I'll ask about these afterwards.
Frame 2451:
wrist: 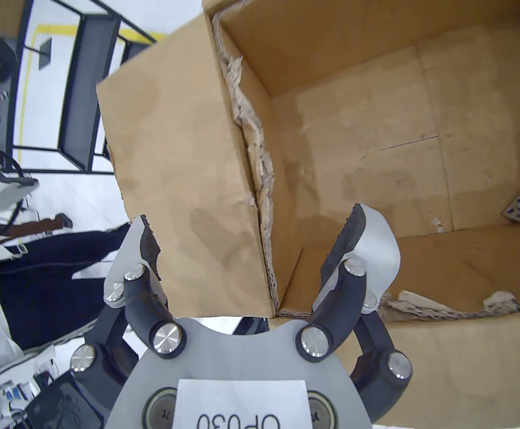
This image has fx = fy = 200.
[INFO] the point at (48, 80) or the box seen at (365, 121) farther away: point at (48, 80)
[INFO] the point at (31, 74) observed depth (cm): 170
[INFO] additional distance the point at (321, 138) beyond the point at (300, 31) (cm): 9
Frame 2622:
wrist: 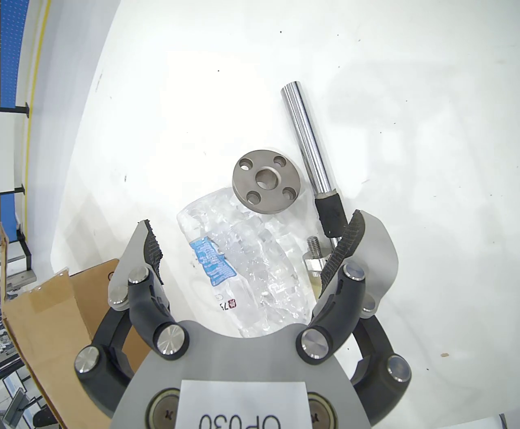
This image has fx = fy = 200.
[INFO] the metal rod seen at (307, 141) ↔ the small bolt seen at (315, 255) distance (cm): 9
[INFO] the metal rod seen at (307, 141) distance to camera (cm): 15
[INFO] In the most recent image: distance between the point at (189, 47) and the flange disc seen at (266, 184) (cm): 17
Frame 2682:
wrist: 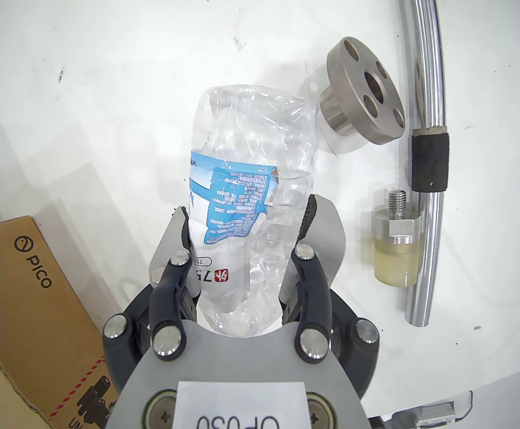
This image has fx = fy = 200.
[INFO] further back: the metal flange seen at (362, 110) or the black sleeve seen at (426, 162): black sleeve
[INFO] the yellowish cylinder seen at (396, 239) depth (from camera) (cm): 11
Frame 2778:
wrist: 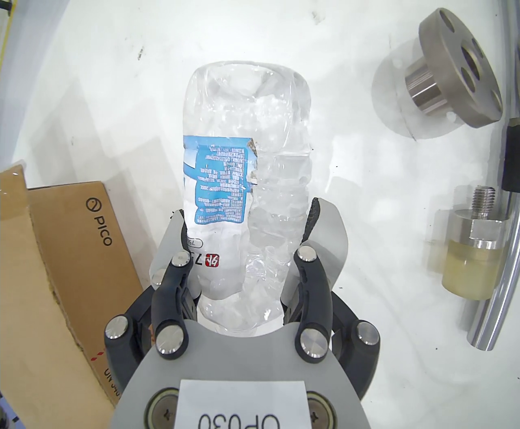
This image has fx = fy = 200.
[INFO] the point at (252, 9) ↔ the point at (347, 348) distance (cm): 20
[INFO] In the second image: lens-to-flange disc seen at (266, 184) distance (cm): 16
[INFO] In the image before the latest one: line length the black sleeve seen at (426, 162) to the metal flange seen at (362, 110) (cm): 6
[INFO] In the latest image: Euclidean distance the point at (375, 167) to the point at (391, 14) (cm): 9
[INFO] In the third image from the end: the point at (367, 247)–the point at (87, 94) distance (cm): 195
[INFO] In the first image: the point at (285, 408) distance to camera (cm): 6
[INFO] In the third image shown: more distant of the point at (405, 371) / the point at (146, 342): point at (405, 371)
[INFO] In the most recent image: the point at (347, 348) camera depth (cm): 7
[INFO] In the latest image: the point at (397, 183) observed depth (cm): 11
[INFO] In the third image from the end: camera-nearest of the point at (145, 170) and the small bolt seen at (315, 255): small bolt seen at (315, 255)
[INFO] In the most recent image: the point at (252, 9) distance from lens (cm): 13
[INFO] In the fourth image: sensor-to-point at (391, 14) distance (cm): 9
